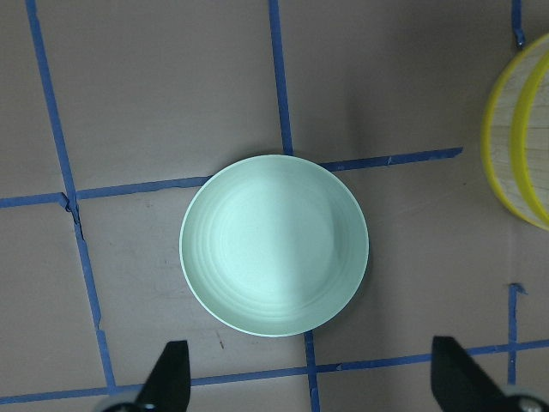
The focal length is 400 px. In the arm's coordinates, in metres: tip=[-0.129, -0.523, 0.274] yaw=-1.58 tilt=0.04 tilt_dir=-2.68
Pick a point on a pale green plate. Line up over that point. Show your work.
Pale green plate: pixel (273, 239)
Spot straight below the gripper: (285, 222)
Gap right in the image: about -0.015 m
Gap up in the image: about -0.020 m
Image right, in the arm's axes = (cos(yaw), sin(yaw)) = (cos(-1.58), sin(-1.58)) = (-0.009, -1.000)
Image up, in the arm's axes = (-sin(yaw), cos(yaw)) = (1.000, -0.009)
Move = gap right * image right + gap up * image up = -0.015 * (-0.009, -1.000) + (-0.020) * (1.000, -0.009) = (-0.020, 0.015) m
Target = tip + move = (-0.129, -0.523) + (-0.020, 0.015) = (-0.149, -0.508) m
Length of the move = sqrt((-0.020)^2 + 0.015^2) = 0.025 m
Lined up to begin with (within 0.02 m)? 0.025 >= 0.02, so no
